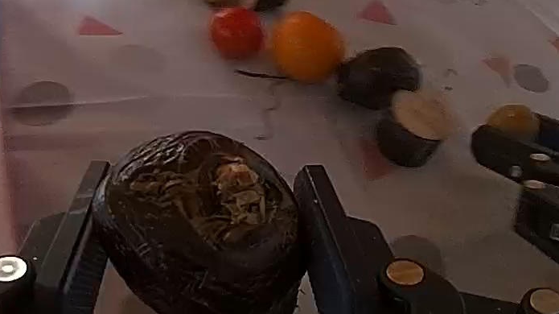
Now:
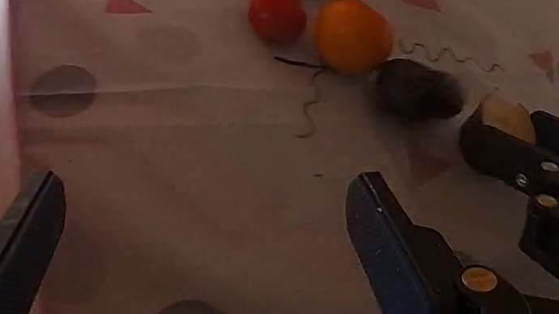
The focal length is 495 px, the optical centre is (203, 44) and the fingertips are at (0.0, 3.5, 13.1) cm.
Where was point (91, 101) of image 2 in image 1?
[68, 112]
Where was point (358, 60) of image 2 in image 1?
[312, 69]
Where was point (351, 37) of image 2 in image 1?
[305, 48]
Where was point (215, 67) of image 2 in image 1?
[181, 80]
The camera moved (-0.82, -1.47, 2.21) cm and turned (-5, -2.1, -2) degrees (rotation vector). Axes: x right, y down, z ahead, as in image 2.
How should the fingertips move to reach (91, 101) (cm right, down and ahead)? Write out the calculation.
Same point in image 1: (68, 112)
Lens distortion: small
Without the rotation = (68, 112) rotated by (5, 2.1, 2) degrees = (87, 64)
Parallax in y = 64 - 101 = -37 px
Pixels from centre = 64 - 44 = 20 px
Depth = (focal length * move down - pixels from centre * move ahead) / parallax = (495 * (-1.47) - 20 * 2.21) / (-37) = (-727.65 - 44.2) / (-37) = -771.85 / (-37) = 20.9 cm
Right of the camera = (x - centre x) * depth / focal length = (91 - 203) * 20.9 / 495 = -4.7 cm
Down from the camera = (y - centre y) * depth / focal length = (101 - 44) * 20.9 / 495 = 2.4 cm
Offset = (right, down, depth) - fingertips = (-4.7, 2.4, 20.9) - (0.0, 3.5, 13.1) = (-4.7, -1.1, 7.8) cm
Is that point where the fingertips would close? no
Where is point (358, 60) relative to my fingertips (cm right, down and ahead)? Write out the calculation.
Same point in image 1: (312, 69)
Lens distortion: small
Without the rotation = (312, 69) rotated by (5, 2.1, 2) degrees = (331, 30)
Parallax in y = 30 - 60 = -30 px
Pixels from centre = 30 - 44 = -14 px
Depth = (focal length * move down - pixels from centre * move ahead) / parallax = (495 * (-1.47) - (-14) * 2.21) / (-30) = (-727.65 - (-30.94)) / (-30) = -696.71 / (-30) = 23.2 cm
Right of the camera ~ 7.5 cm
Down from the camera ~ 0.8 cm
Offset = (right, down, depth) - fingertips = (7.5, 0.8, 23.2) - (0.0, 3.5, 13.1) = (7.5, -2.7, 10.1) cm
Is that point where the fingertips would close? no
